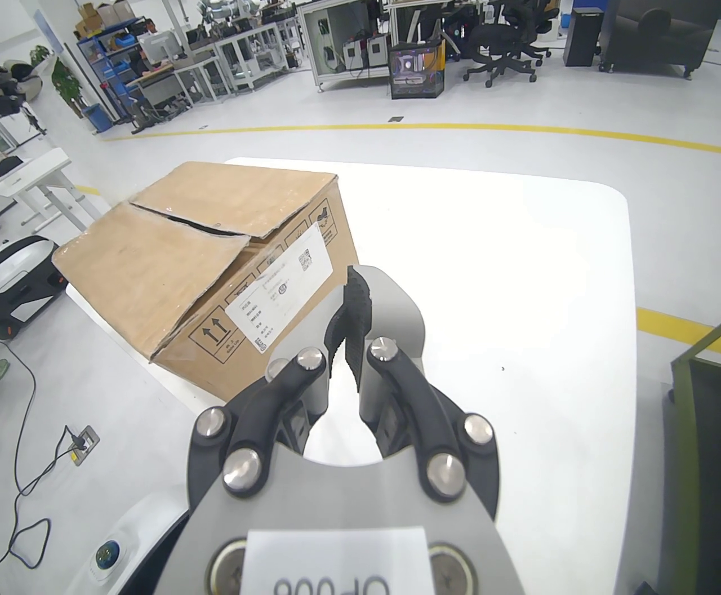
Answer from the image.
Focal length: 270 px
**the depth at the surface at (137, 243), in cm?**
29

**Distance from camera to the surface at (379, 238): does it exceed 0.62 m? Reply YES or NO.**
NO

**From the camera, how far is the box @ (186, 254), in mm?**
253

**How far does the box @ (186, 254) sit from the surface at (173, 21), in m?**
6.46

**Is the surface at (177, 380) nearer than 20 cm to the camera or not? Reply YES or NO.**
NO

